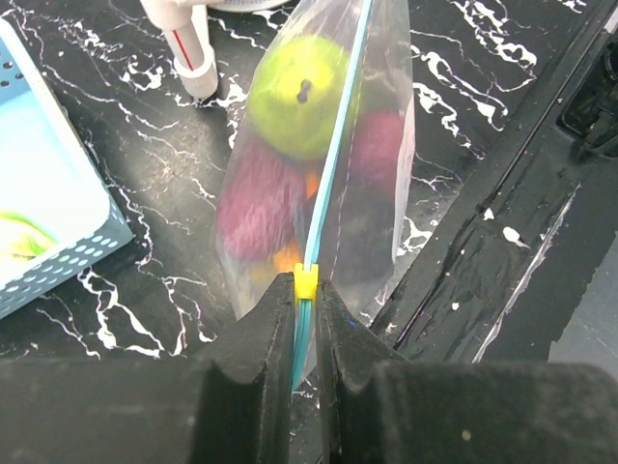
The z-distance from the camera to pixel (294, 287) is 131 millimeters.
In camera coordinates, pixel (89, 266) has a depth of 383 millimeters.
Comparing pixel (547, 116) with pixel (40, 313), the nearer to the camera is pixel (40, 313).
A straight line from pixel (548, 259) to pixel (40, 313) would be 476 millimeters long.
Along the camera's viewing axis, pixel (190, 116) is 418 millimeters out.
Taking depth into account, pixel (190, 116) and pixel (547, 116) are 366 millimeters apart.
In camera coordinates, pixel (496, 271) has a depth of 395 millimeters.
